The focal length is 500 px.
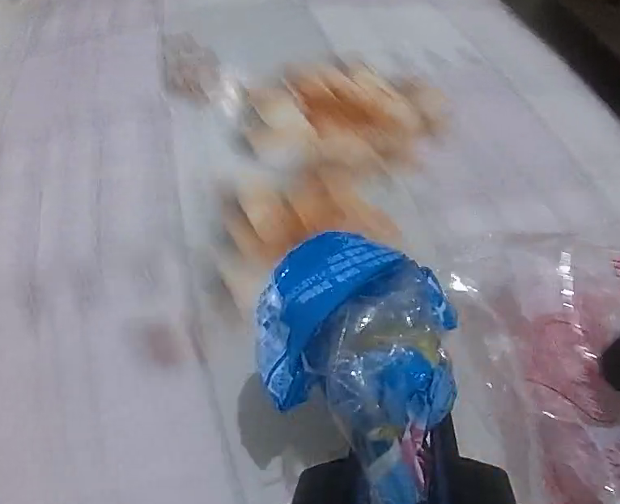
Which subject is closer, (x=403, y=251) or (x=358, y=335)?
(x=358, y=335)

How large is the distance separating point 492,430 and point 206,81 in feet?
0.737

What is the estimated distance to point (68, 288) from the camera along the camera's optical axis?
179 millimetres

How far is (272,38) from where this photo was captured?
11.59 inches

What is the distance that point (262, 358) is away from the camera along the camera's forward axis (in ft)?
0.385

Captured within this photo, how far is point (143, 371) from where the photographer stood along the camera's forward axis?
0.161 metres

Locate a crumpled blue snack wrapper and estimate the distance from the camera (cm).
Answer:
(350, 309), 11.1 cm

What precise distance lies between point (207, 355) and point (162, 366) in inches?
0.65

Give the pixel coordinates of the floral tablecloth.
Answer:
(21, 292)

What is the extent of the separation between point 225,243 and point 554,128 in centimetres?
19.8

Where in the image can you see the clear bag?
(573, 407)

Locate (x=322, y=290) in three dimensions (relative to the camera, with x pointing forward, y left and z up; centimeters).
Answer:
(10.9, -0.3, -0.8)

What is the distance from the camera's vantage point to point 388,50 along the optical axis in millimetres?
294

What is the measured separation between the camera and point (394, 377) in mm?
102

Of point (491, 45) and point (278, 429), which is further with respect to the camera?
point (491, 45)

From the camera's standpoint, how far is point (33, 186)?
210 mm

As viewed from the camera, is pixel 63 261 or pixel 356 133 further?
pixel 356 133

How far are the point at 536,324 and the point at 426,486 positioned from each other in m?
0.086

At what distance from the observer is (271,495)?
5.48 inches

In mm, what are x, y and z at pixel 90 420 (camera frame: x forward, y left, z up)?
(149, 76, -53)
